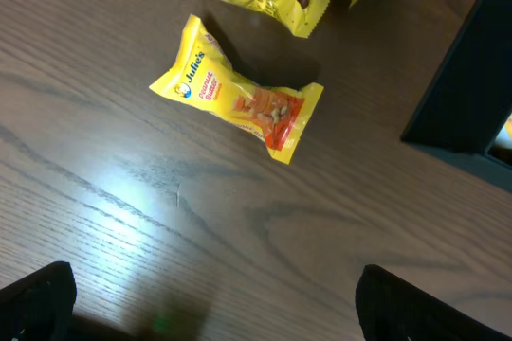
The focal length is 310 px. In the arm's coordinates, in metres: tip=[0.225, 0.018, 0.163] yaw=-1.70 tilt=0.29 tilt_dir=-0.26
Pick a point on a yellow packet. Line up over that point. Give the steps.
Yellow packet: pixel (269, 112)
Going straight down, the gripper lands at: (204, 177)
Error right in the picture ≈ 0.046 m
Error up in the picture ≈ 0.054 m
Picture right, in the arm's axes = (cos(yaw), sin(yaw)) = (cos(-1.70), sin(-1.70)) = (-0.129, -0.992)
Picture up, in the arm's axes = (-sin(yaw), cos(yaw)) = (0.992, -0.129)
Move = error right × picture right + error up × picture up = 0.046 × (-0.129, -0.992) + 0.054 × (0.992, -0.129) = (0.048, -0.053) m
New position = tip + move = (0.225, 0.018) + (0.048, -0.053) = (0.273, -0.035) m
Length of the move = √(0.048² + (-0.053)²) = 0.072 m
Lined up before moving (within 0.02 m)? 0.072 ≥ 0.02, so no
